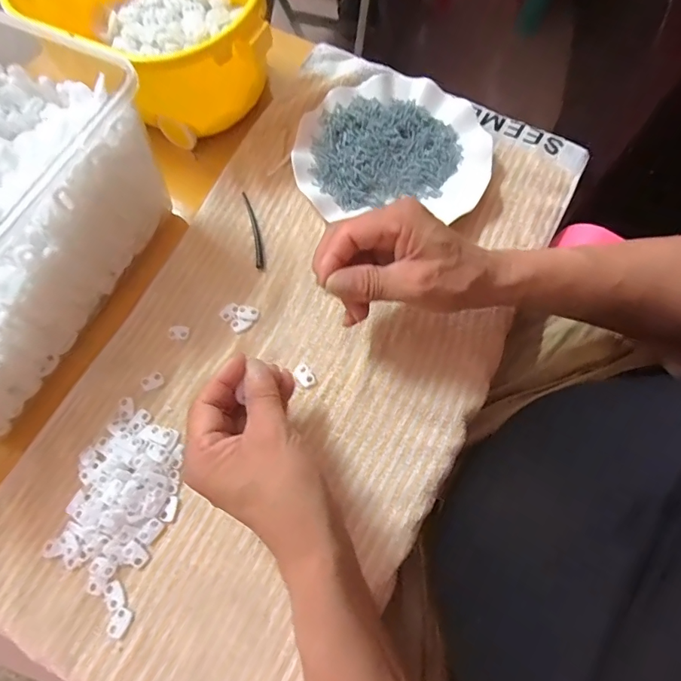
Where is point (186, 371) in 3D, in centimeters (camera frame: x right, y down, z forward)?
(-13.0, 2.6, 36.3)

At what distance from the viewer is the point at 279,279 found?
1.284 feet

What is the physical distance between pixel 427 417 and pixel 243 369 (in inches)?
5.94

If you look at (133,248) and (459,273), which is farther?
(133,248)

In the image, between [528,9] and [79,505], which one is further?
[528,9]

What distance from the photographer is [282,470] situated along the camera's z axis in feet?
0.80

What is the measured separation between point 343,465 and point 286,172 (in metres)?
0.28

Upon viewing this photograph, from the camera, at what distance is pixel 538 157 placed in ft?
1.39

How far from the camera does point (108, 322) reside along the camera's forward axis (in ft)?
1.30

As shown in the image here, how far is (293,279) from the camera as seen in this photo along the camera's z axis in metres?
0.39

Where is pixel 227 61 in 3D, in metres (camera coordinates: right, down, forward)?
(-0.095, -0.236, 0.364)

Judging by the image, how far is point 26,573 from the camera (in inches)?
12.36

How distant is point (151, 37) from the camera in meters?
0.42

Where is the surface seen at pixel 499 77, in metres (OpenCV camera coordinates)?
(0.441, -0.730, 1.195)

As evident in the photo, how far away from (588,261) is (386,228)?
169 millimetres

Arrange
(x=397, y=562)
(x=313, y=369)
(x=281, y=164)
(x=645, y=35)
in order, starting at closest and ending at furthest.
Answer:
(x=397, y=562), (x=313, y=369), (x=281, y=164), (x=645, y=35)

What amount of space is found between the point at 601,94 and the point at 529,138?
102.1cm

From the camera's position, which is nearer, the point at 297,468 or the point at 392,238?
the point at 297,468

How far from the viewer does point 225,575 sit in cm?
31.2

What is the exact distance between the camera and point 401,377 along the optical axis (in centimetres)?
35.7

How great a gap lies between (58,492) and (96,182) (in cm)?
23.6

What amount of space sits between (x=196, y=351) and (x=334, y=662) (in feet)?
0.81

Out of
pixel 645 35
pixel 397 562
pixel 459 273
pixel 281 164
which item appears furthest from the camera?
pixel 645 35
